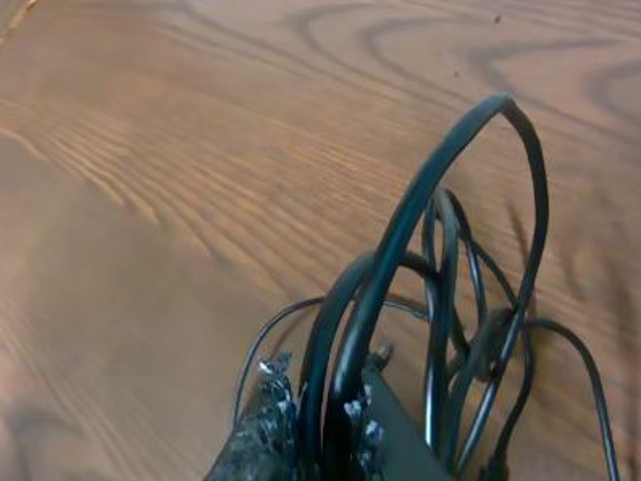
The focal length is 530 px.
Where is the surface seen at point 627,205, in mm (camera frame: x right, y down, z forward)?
(198, -22, 341)

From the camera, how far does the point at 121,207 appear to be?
0.521 metres

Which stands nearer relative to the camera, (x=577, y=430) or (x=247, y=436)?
(x=247, y=436)

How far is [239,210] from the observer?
461mm

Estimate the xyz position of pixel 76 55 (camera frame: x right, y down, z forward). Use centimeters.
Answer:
(-31.9, -24.2, 66.6)

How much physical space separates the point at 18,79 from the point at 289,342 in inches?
23.03

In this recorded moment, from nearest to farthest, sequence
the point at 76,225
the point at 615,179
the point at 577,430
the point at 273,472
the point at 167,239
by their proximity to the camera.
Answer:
the point at 273,472
the point at 577,430
the point at 615,179
the point at 167,239
the point at 76,225

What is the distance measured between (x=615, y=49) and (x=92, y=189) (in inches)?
19.55

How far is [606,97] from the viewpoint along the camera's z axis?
374mm

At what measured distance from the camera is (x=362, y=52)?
18.83 inches

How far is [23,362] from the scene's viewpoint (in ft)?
1.611

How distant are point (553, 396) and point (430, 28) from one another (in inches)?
12.47

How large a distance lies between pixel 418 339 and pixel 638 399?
129 mm

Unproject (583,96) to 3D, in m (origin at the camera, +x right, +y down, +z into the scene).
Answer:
(0.191, -0.105, 0.381)

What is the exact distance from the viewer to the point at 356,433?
0.248ft

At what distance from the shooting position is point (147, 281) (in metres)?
0.470

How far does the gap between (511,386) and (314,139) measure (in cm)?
25.5

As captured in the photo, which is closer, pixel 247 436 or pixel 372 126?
pixel 247 436

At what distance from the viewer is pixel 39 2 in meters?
0.768

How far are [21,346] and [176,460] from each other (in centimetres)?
22.1

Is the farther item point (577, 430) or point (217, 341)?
point (217, 341)

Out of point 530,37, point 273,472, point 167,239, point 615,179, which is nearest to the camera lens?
point 273,472

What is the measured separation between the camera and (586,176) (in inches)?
14.09
